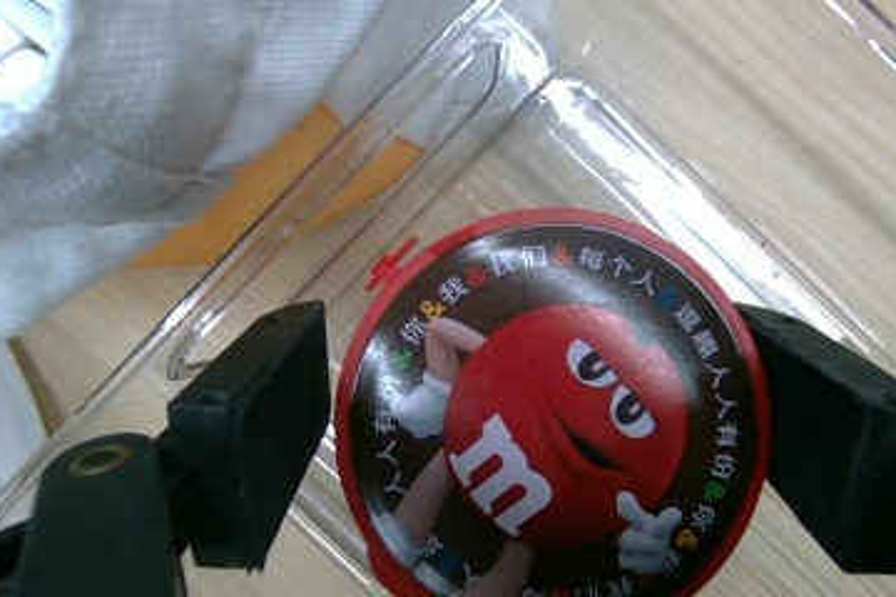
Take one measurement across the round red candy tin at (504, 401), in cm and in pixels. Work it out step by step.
Real span ≈ 5.5 cm
Opposite edges: (339, 401), (767, 401)
Span in pixels = 767 - 339 = 428 px
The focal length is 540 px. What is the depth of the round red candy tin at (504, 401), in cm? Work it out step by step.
Depth = focal length · real span / span in pixels = 540 · 5.5 / 428 = 6.9 cm
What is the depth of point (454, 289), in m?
0.07
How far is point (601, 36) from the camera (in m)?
0.16
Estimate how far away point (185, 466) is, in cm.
6.2
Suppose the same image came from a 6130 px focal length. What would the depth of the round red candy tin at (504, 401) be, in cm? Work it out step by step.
Depth = focal length · real span / span in pixels = 6130 · 5.5 / 428 = 78.8 cm
